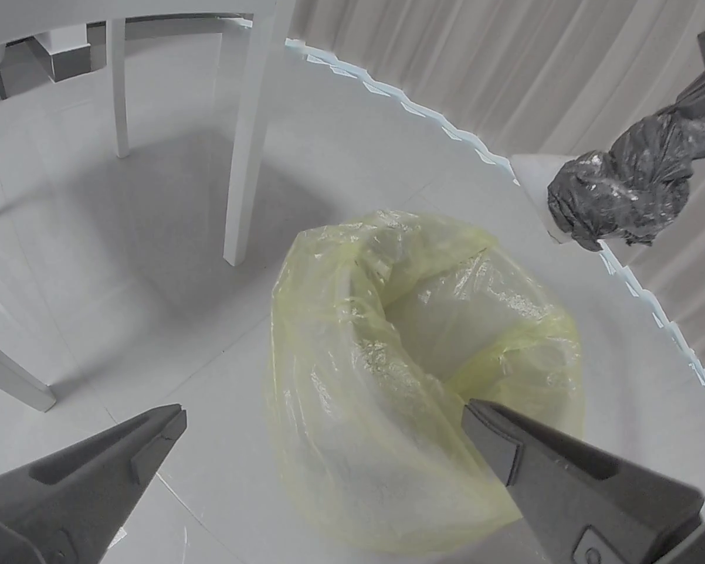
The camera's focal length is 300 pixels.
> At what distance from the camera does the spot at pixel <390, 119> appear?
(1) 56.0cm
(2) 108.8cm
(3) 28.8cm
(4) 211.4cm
2
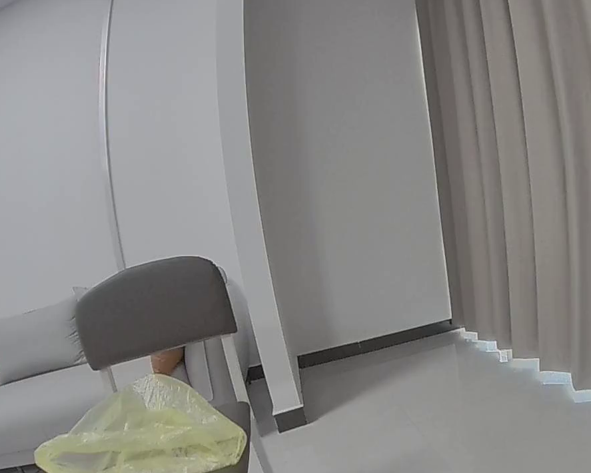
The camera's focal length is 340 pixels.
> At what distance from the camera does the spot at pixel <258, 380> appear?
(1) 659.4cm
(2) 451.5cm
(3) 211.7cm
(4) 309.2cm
3
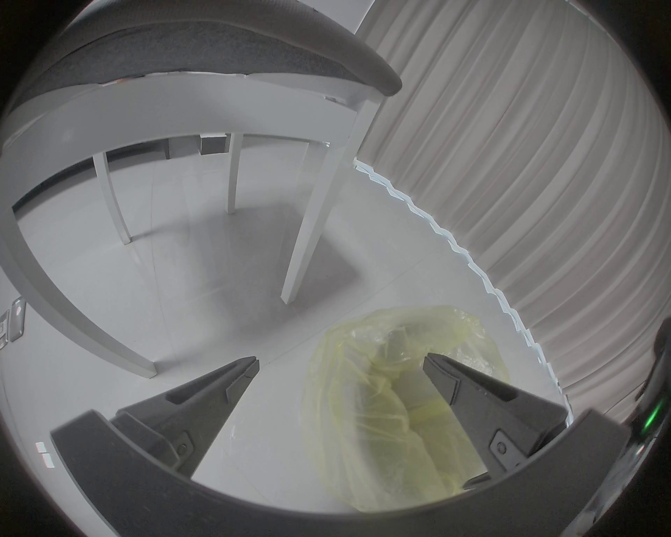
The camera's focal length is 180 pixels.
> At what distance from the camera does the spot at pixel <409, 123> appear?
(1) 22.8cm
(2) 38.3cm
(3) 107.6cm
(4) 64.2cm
3
